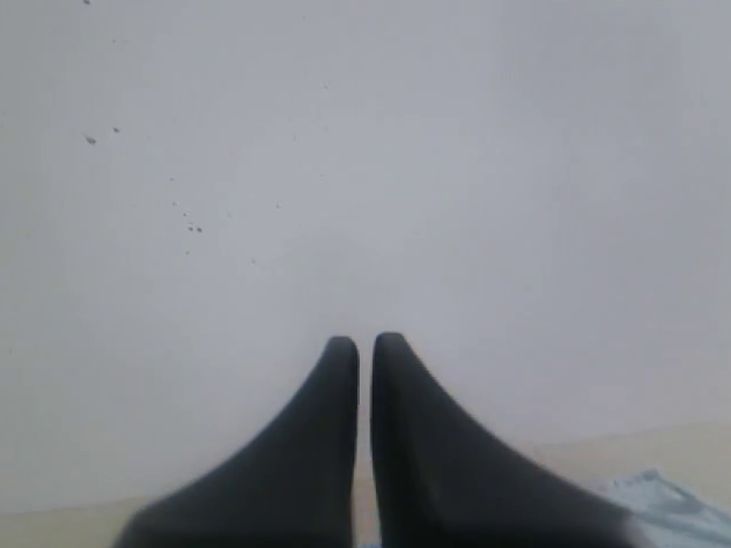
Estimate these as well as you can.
Would you say the spot at pixel <507, 279> is behind the spot at pixel <24, 352>, depth-wise, from the camera's view?
(1) No
(2) Yes
(2)
Which is closer to the camera if you compare the spot at pixel <687, 94> and the spot at pixel <34, 245>?
(1) the spot at pixel <34, 245>
(2) the spot at pixel <687, 94>
(1)
is the spot at pixel <348, 288> closer than 600 millimetres to the camera
(1) No
(2) Yes
(1)
What's the spatial distance between the spot at pixel <397, 145> and the spot at pixel <348, 288>?
(1) 315 millimetres
(2) 194 millimetres
(2)
distance from camera to the spot at pixel <397, 145>?
(1) 287 millimetres
(2) 717 millimetres
(3) 454 millimetres
(2)
Let me know the depth of the spot at pixel <354, 291>.
(1) 472 millimetres
(2) 301 millimetres
(3) 739 millimetres
(4) 192 millimetres
(3)
